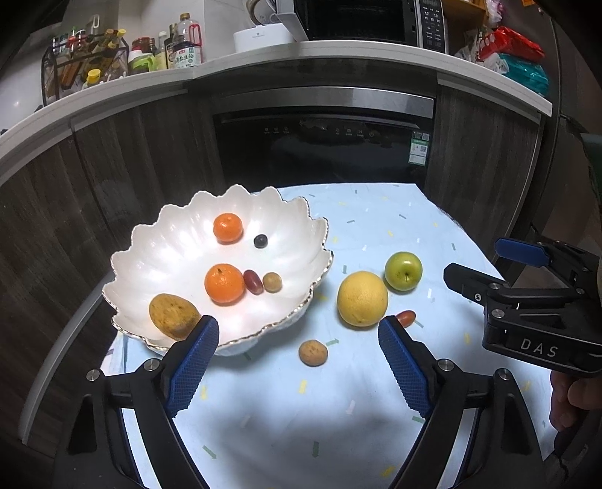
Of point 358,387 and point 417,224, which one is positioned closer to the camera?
point 358,387

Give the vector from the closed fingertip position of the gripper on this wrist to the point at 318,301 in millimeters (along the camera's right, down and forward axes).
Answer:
(24, 18, 137)

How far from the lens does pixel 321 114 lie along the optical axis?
47.9cm

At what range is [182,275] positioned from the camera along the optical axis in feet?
0.980

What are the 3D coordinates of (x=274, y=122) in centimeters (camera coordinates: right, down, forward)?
(-6.0, -34.4, 52.1)

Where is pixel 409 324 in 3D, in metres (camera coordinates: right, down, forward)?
(0.122, 0.075, 0.225)

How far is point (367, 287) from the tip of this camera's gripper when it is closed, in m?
0.109

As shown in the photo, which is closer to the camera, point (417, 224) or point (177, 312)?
point (177, 312)

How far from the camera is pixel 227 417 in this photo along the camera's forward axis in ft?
0.543

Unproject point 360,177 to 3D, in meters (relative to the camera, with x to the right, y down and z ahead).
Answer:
(0.162, -0.203, 0.561)

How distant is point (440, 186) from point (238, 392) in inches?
23.66

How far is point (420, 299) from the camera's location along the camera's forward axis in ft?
0.830

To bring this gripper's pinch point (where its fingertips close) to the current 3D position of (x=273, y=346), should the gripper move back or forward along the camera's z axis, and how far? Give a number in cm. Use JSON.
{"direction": "forward", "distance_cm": 9.5}

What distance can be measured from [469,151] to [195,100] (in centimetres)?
74.2

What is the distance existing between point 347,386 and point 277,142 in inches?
22.45

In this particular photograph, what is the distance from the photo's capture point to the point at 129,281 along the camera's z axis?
0.240 metres

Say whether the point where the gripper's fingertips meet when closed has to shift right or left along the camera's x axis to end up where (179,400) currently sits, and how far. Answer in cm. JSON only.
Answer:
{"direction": "left", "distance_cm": 4.2}

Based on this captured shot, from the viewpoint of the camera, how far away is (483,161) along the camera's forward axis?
397mm

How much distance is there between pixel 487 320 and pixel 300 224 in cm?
25.7

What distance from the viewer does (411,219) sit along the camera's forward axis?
380 mm

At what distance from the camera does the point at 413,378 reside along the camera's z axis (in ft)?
0.230

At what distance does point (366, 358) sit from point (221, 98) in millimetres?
672

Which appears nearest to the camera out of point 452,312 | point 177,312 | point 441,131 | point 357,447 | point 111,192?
point 357,447

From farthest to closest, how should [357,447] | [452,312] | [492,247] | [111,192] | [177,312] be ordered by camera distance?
[492,247] > [111,192] > [452,312] > [177,312] > [357,447]

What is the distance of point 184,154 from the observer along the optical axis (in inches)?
21.51

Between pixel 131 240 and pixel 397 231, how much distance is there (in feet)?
1.359
